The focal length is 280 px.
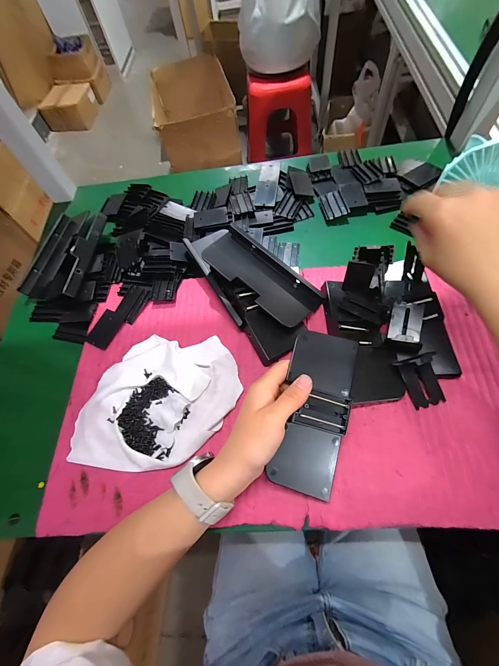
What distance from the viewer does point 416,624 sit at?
1.182 ft

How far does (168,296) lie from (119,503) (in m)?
0.266

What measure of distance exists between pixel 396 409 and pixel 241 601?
37.6 cm

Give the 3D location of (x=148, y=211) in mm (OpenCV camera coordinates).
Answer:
(-170, -201, 478)

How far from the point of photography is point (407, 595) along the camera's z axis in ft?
1.260

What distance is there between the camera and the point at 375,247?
367 mm

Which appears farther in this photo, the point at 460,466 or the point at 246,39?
the point at 246,39

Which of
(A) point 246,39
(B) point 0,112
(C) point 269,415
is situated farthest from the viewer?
(A) point 246,39

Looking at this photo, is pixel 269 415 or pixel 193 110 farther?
pixel 193 110

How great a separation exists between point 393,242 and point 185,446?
1.340 ft

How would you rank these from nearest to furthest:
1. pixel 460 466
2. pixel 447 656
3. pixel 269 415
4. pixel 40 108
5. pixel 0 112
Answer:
pixel 269 415 → pixel 460 466 → pixel 447 656 → pixel 0 112 → pixel 40 108

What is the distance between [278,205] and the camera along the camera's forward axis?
476 mm

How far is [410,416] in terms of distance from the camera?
30.5 centimetres

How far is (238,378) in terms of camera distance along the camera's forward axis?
1.130 feet

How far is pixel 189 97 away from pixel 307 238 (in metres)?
1.655

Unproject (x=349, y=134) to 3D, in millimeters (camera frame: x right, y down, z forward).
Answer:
(493, -972, 1441)

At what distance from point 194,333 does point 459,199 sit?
316 mm

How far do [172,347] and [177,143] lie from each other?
1.246m

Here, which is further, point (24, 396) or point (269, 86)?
point (269, 86)

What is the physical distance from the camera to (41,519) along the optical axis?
293mm

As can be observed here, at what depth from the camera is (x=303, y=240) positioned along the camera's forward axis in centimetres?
45.1

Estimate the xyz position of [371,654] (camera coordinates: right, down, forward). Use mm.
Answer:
(150, 397, 316)

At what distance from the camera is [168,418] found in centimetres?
32.8
